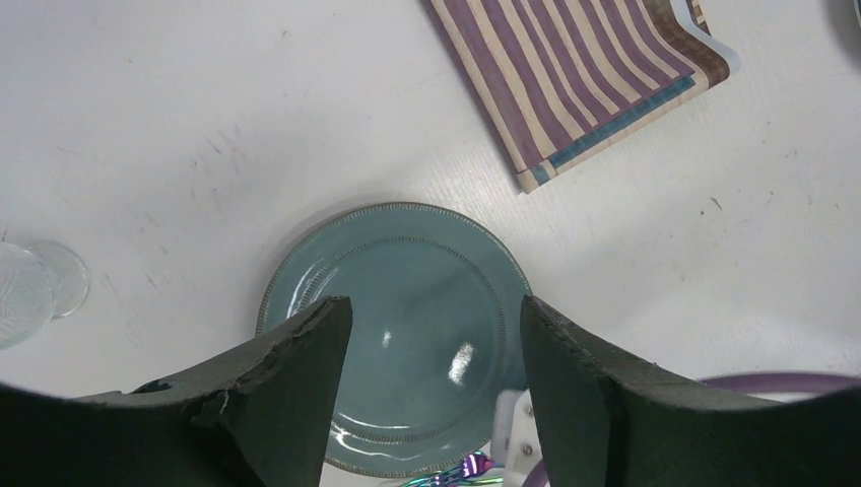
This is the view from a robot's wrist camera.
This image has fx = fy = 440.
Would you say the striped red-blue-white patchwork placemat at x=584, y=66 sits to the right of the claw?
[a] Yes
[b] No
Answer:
a
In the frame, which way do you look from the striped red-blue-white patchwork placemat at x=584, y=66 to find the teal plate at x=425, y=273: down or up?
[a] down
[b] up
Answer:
a
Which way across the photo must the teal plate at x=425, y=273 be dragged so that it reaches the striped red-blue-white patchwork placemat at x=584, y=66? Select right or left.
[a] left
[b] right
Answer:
b
